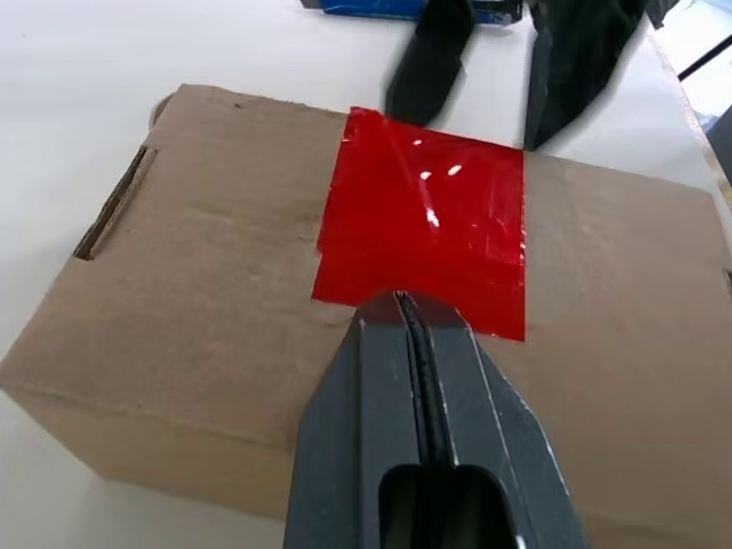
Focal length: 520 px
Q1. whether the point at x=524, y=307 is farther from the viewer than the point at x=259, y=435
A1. Yep.

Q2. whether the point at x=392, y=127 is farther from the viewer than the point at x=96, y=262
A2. Yep.

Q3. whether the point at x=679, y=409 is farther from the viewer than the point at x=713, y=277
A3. Nope.

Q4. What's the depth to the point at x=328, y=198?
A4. 11.9 centimetres.

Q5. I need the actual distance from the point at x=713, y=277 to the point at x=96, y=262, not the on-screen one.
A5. 13.9 centimetres.

